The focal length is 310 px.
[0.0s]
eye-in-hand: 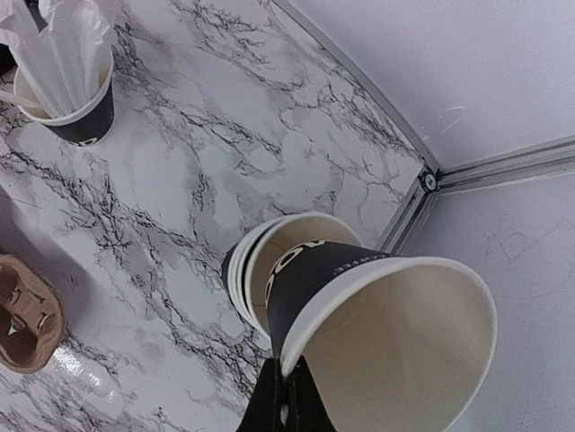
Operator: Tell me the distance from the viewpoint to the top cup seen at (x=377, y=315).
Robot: Around 158 mm
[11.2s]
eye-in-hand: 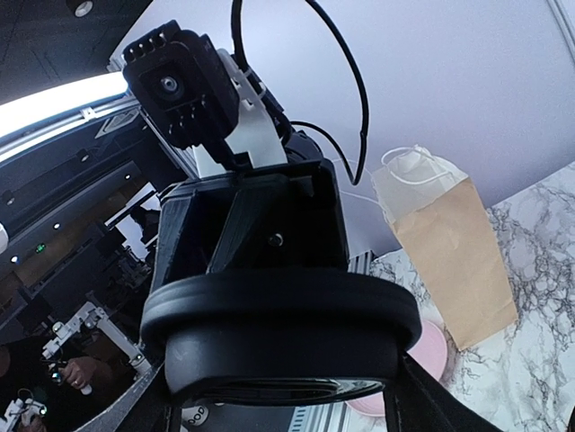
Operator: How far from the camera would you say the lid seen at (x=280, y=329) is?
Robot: Around 67 mm
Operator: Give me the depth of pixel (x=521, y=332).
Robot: Around 349 mm
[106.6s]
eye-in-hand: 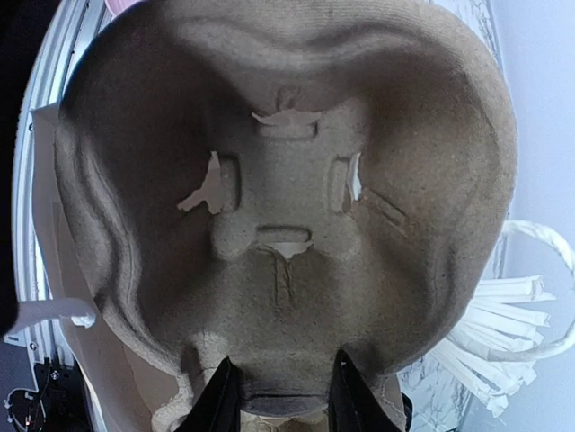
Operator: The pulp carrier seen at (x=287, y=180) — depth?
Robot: Around 96 mm
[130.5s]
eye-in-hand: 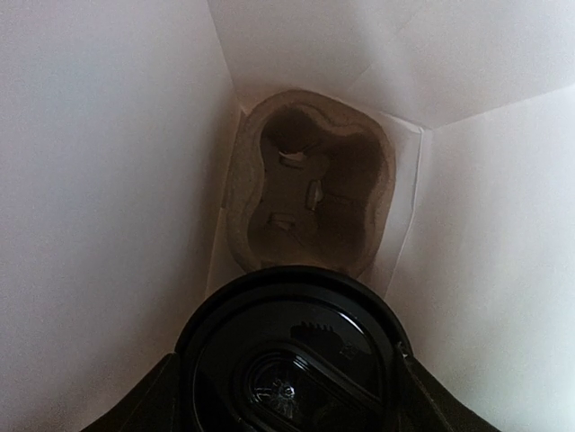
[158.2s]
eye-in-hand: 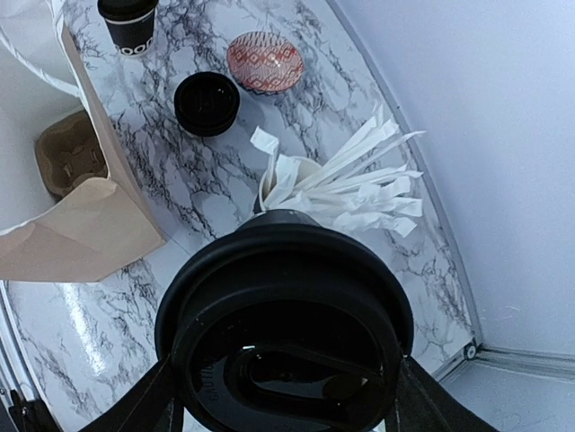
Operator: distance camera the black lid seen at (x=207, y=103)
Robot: Around 406 mm
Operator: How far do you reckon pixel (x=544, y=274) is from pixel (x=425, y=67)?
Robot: Around 405 mm
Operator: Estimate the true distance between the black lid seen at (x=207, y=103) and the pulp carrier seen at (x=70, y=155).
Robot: Around 211 mm
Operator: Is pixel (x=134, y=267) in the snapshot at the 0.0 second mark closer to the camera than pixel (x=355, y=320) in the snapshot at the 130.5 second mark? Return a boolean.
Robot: False
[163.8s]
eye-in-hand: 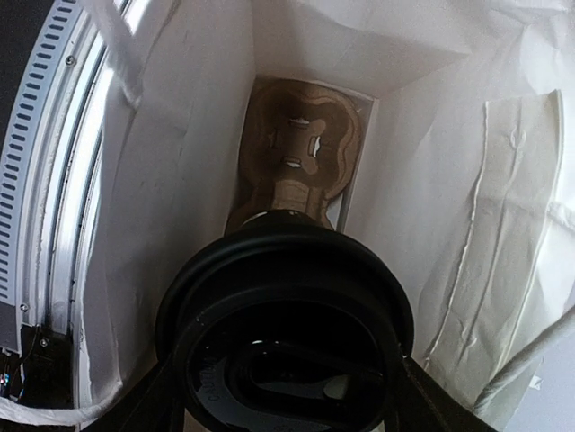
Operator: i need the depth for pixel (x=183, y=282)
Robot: Around 88 mm
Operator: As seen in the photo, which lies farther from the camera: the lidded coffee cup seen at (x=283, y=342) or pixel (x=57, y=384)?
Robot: Pixel (x=57, y=384)
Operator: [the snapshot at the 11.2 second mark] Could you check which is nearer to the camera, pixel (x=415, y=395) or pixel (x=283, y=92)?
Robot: Pixel (x=415, y=395)
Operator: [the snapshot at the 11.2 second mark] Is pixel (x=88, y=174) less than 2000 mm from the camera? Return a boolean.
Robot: False
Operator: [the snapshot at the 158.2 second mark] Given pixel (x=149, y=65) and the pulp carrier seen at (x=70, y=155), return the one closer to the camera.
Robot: The pulp carrier seen at (x=70, y=155)
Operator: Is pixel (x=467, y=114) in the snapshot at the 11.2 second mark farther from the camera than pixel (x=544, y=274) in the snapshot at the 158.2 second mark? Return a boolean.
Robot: True
